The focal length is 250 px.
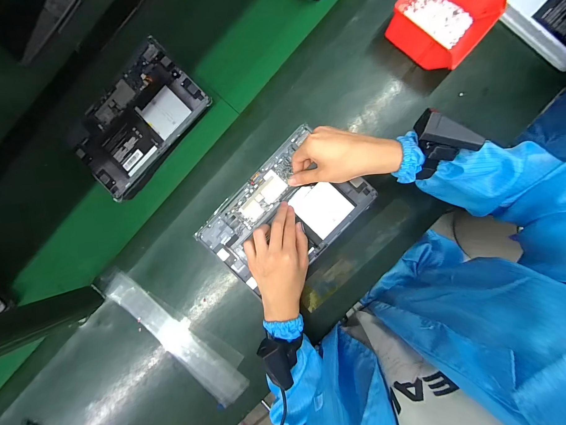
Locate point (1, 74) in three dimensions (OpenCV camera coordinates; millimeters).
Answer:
(-718, -352, 629)

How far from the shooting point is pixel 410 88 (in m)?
0.434

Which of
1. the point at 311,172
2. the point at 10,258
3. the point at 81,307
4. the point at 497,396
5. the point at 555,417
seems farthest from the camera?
the point at 10,258

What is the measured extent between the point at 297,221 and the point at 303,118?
0.197 meters

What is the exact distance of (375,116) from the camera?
0.433 m

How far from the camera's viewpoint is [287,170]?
398 millimetres

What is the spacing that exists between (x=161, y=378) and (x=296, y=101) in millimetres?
601

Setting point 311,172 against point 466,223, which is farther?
point 466,223

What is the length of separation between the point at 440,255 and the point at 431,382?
0.363 m

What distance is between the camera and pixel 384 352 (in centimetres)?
29.4

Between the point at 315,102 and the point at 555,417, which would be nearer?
the point at 555,417

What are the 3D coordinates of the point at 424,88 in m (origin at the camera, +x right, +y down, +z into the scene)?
(0.249, -0.217, 0.433)

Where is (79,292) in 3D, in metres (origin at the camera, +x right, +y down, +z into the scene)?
(-0.379, 0.149, 0.458)

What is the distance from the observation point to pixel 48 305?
0.423 metres

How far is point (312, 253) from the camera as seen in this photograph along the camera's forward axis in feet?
1.307

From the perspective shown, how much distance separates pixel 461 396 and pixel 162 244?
47.0cm

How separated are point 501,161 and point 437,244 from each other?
1.048 ft

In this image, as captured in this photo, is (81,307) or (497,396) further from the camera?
(81,307)

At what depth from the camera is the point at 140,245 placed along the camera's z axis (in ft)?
1.547

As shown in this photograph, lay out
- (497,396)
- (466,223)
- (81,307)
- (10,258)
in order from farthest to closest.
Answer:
(466,223) → (10,258) → (81,307) → (497,396)

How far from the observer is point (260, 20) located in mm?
463

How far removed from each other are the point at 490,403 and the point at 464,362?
0.122 ft

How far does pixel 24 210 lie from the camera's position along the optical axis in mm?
556
